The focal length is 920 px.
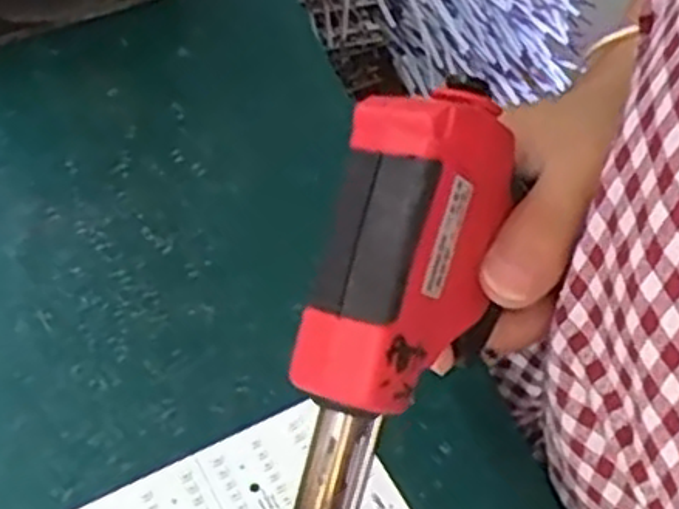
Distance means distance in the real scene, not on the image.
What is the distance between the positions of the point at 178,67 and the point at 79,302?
0.480ft

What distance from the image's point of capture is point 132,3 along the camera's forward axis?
48.9 centimetres

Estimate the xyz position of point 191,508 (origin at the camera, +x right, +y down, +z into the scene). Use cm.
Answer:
(-5.1, 8.8, 31.2)

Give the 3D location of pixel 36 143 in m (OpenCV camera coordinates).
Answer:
(-0.140, -0.051, 0.424)

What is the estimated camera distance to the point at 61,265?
38.3cm

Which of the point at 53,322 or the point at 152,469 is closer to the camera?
the point at 152,469

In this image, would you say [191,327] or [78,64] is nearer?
[191,327]

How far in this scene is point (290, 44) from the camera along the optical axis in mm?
486

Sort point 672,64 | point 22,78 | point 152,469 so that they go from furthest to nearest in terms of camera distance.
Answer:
point 22,78, point 152,469, point 672,64

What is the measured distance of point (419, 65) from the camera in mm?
1045

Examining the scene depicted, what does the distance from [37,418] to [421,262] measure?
0.18 m

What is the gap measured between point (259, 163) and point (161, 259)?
0.229 ft

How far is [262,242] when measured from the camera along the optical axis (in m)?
0.39

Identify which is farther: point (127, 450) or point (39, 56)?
point (39, 56)

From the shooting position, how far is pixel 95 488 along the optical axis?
1.049 feet

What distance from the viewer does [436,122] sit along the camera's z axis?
235 mm

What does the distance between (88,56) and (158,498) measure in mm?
247

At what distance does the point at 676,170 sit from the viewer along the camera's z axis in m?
0.21

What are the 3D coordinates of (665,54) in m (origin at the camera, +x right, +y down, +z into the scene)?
(0.079, -0.048, 0.229)

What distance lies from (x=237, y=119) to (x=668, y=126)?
260mm

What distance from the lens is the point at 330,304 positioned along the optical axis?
23.9 cm

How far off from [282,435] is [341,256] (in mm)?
112

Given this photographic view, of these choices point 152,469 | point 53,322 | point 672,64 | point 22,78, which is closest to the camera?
point 672,64
